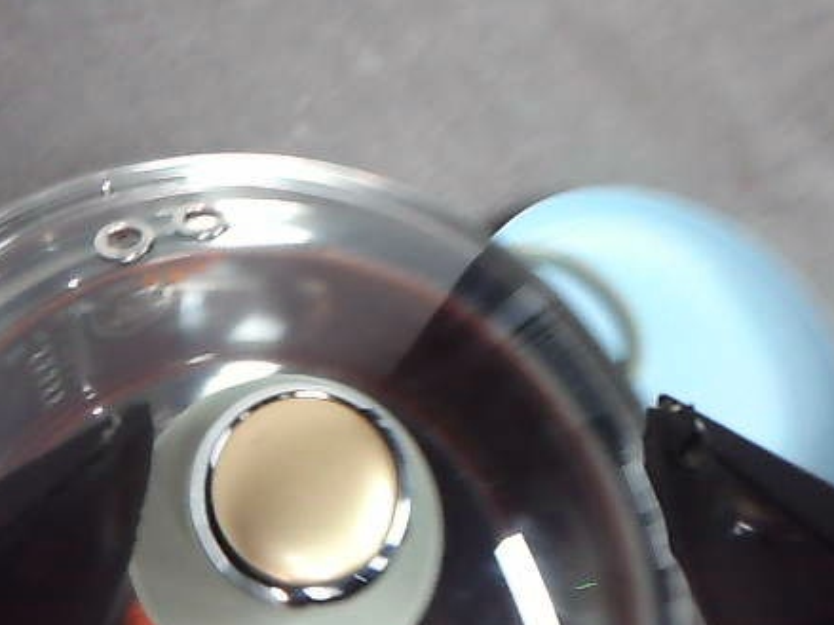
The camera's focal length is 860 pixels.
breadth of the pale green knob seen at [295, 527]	4.0 cm
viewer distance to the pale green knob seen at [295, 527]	17.5 cm
